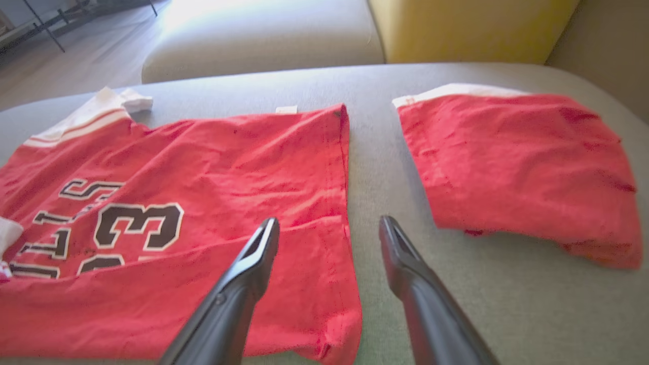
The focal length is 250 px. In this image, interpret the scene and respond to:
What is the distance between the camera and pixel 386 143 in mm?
245

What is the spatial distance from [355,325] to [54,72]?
7.364 feet

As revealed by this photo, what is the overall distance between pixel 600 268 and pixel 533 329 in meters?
0.073

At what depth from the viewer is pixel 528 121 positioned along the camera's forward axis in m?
0.186

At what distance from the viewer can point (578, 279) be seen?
0.539 feet

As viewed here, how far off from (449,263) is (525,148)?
9.9 cm

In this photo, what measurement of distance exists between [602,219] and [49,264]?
399 mm

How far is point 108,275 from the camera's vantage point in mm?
177

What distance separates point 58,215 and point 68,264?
5.7 cm

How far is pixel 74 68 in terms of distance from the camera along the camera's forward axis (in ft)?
4.643

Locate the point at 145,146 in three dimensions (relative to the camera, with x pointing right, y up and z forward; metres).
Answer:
(-0.181, 0.057, 0.249)

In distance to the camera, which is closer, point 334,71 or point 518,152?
point 518,152

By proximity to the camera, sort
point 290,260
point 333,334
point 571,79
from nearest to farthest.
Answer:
point 333,334, point 290,260, point 571,79

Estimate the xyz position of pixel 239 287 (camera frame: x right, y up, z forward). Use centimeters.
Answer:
(-2.5, -2.5, 7.3)

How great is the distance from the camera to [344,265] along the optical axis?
0.166 metres

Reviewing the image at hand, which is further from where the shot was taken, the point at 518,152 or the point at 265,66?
the point at 265,66

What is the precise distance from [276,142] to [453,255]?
179mm

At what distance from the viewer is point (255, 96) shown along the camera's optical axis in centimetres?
32.1

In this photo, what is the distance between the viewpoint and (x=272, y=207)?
0.206m

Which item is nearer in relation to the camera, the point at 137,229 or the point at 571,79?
the point at 137,229

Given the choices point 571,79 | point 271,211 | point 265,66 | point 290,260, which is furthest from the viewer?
point 265,66

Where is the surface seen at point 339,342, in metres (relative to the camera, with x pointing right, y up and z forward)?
(0.009, -0.080, 0.142)

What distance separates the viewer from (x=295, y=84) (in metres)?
0.336
